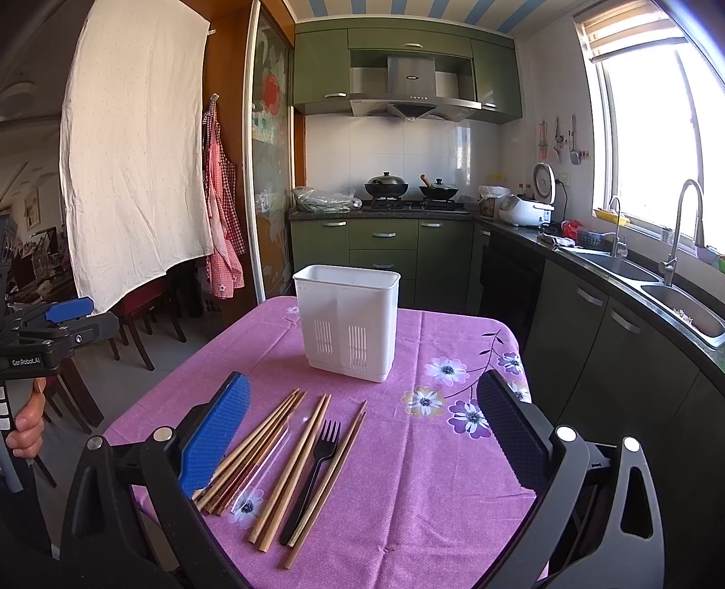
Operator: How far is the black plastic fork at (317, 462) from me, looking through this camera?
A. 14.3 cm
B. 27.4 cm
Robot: B
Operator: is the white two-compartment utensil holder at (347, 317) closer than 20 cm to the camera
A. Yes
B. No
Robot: B
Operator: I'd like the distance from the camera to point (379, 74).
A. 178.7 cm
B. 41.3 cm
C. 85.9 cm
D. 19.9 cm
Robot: A
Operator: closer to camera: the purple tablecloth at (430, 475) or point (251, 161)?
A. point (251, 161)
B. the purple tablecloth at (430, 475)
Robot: B
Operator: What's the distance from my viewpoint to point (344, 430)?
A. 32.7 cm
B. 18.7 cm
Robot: A
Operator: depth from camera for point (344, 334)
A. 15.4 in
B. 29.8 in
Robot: A
